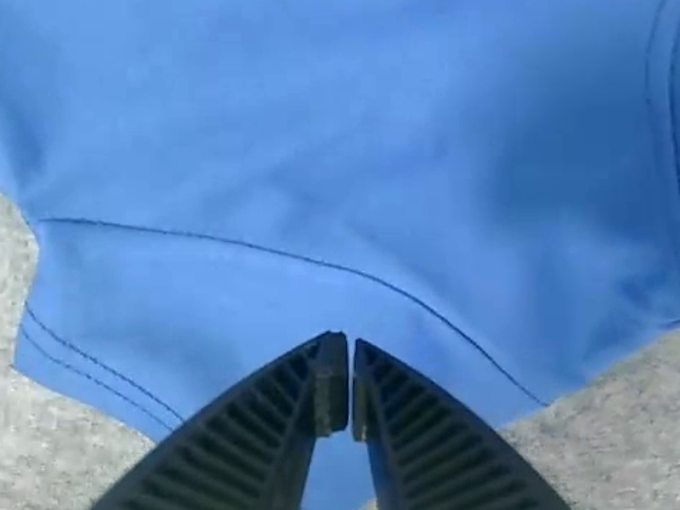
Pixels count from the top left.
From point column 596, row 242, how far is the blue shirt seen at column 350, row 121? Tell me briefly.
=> Best guess: 2.7 in.
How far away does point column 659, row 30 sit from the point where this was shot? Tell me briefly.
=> It's 5.3 in away.
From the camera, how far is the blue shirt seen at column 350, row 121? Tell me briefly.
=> The depth is 6.2 in.
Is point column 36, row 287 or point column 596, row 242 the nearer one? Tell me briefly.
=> Point column 596, row 242 is closer to the camera.
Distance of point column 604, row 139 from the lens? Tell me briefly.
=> Depth: 5.9 in.
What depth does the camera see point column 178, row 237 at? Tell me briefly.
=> 7.1 in.
